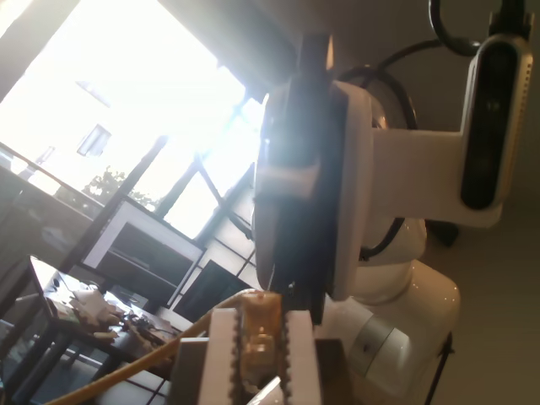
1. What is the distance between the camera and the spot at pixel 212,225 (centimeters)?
325.5 centimeters or so.
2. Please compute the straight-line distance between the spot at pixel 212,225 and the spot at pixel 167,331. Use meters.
About 1.134 meters apart.
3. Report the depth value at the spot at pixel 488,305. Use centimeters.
The depth is 277.3 centimeters.
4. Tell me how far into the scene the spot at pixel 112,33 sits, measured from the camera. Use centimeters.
It's 277.0 centimeters away.
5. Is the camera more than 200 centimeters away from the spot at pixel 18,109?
Yes
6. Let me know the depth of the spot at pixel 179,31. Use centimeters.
That's 293.5 centimeters.
